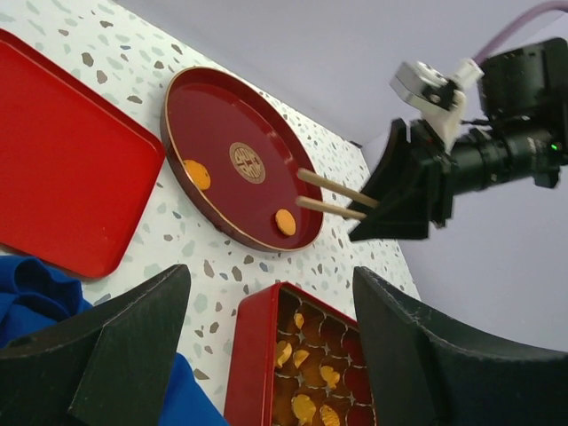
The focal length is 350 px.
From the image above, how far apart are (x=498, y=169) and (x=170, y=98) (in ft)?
1.265

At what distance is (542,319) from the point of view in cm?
70.7

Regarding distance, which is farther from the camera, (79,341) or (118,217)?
(118,217)

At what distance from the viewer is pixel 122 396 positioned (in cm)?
8.6

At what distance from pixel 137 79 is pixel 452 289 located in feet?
2.550

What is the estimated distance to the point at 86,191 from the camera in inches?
12.15

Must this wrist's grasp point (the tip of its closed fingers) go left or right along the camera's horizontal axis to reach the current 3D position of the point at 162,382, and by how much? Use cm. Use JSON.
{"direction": "left", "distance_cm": 3.4}

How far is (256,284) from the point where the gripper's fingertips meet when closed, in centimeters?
28.0

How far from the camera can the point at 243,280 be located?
0.407 m

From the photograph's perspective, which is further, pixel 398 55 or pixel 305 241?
pixel 398 55

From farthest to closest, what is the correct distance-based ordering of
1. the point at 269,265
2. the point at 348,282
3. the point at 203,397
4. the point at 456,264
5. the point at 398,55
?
the point at 456,264, the point at 398,55, the point at 348,282, the point at 269,265, the point at 203,397

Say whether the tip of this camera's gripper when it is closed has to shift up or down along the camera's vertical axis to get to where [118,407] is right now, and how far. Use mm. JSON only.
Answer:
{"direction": "down", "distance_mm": 23}

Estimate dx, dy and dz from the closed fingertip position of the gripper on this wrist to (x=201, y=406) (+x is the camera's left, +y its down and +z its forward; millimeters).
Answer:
(50, 100, 77)

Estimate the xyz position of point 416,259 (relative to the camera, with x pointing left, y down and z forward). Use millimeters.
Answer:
(-323, 111, 879)

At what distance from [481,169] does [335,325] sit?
0.237 m

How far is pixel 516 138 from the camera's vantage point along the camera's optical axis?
0.313 m

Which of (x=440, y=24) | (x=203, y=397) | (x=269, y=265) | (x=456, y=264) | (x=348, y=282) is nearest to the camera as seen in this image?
(x=203, y=397)

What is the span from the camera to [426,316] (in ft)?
0.292

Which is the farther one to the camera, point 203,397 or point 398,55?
point 398,55

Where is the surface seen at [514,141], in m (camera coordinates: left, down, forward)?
(-0.205, -0.068, 0.313)

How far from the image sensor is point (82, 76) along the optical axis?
36.3 cm

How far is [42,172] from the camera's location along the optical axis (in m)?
0.286

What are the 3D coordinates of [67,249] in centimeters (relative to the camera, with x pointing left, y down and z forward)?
(17.7, 2.7, 27.4)

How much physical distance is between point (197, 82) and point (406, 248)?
652mm

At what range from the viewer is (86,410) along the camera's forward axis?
71 millimetres

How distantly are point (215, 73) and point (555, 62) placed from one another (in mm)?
424

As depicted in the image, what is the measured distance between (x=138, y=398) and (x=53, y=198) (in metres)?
0.251
